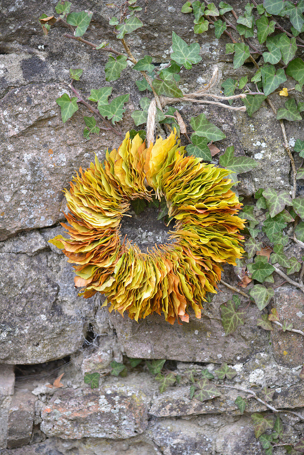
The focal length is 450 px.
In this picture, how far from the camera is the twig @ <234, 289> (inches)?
Around 24 inches
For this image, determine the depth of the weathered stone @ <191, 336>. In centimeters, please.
Around 63 centimeters
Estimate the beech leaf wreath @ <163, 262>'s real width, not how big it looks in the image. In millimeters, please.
Around 261 millimeters
